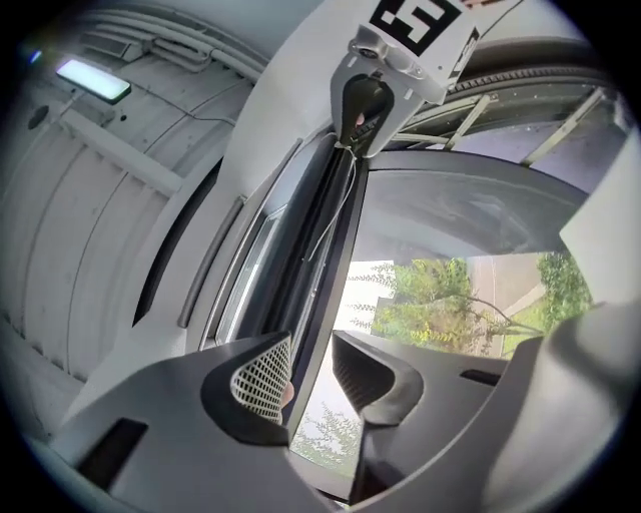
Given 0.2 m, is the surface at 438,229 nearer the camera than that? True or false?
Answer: False
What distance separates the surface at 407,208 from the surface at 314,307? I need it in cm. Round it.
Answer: 27 cm
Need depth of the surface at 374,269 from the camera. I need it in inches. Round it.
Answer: 10 in
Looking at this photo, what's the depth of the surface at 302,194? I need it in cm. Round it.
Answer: 26 cm
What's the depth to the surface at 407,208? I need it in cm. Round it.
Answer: 29 cm
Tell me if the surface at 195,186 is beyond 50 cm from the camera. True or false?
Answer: True
